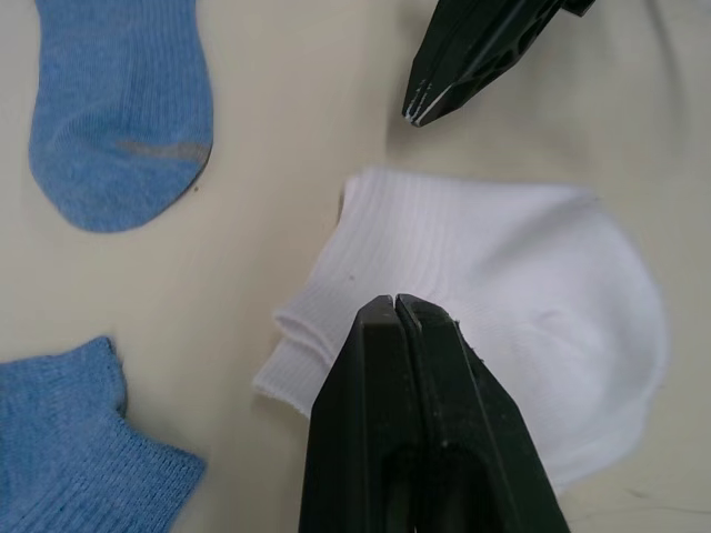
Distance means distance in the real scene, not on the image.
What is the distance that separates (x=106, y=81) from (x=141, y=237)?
8.2 cm

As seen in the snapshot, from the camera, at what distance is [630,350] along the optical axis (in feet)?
0.389

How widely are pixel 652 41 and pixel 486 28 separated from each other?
0.433ft

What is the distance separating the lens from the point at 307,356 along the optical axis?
121 millimetres

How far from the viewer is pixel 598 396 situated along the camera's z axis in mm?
114

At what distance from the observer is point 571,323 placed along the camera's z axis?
0.123 m

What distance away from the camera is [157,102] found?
19.0 cm

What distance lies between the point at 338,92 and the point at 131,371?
0.145 m

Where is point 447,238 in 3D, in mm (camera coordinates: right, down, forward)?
(29, -9, 140)

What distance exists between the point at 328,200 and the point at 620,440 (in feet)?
0.406

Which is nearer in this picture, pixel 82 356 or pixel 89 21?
pixel 82 356

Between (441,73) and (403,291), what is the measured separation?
7.7cm

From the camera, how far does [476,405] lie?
61 millimetres

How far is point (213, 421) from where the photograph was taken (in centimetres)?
13.5

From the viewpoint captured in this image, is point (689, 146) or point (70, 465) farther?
point (689, 146)

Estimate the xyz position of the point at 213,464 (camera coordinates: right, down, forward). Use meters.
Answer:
(-0.042, 0.059, 0.129)

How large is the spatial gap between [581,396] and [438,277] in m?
0.050

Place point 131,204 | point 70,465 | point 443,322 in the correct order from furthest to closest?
1. point 131,204
2. point 70,465
3. point 443,322

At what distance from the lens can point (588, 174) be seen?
0.173 meters

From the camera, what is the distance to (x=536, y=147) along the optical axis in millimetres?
180

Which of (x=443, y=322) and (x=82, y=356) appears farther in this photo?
(x=82, y=356)

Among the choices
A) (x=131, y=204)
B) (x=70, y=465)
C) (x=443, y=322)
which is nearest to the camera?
(x=443, y=322)

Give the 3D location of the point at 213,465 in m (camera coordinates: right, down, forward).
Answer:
(-0.042, 0.060, 0.129)
